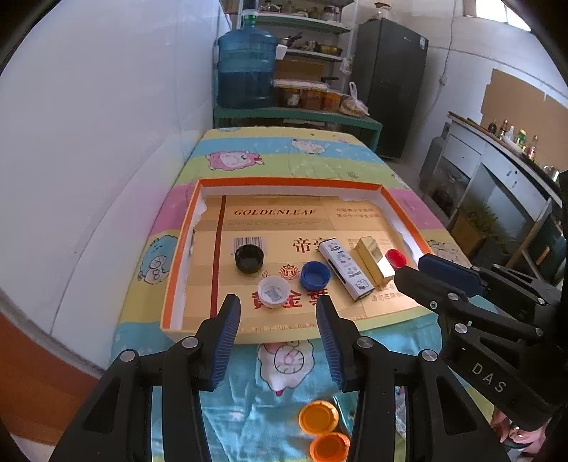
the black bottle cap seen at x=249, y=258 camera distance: 230 mm
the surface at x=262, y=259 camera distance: 228 mm
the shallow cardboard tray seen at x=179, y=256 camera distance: 207 mm
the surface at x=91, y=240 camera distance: 143 mm
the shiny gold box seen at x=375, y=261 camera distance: 233 mm
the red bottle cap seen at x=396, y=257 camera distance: 250 mm
